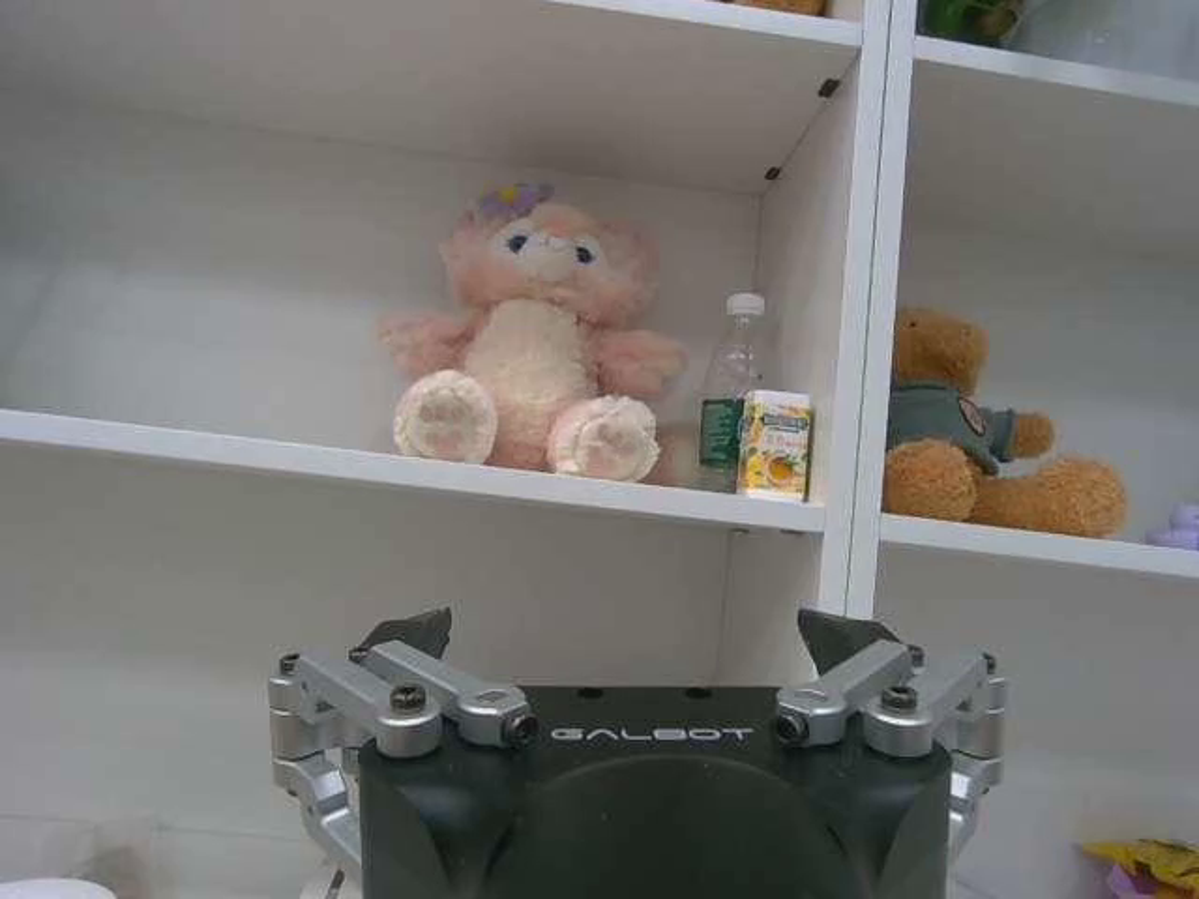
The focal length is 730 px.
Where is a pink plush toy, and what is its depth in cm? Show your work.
Pixel: (534, 383)
Edge pixels: (435, 316), (677, 344)
Span in the image = sqrt((677 - 435)**2 + (344 - 316)**2) = 244 px
Real span ~ 19.9 cm
Depth = focal length * real span / span in the image = 730 * 19.9 / 244 = 59.5 cm
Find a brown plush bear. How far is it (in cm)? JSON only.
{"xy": [930, 356], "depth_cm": 64.3}
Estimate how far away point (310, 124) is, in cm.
69.5
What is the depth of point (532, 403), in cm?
56.1
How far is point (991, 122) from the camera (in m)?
0.578
